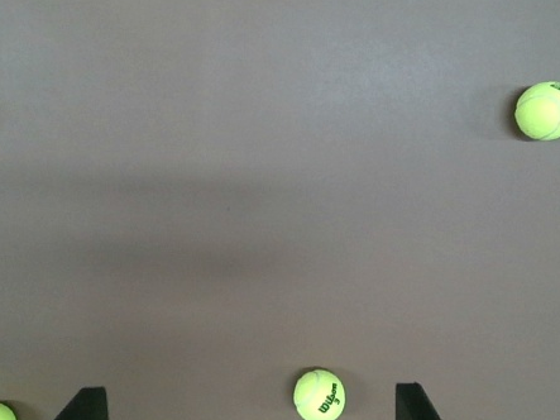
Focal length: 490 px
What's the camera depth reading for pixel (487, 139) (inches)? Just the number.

23.6

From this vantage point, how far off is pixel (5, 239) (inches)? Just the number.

25.7

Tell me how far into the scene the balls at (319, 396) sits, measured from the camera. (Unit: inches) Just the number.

24.5

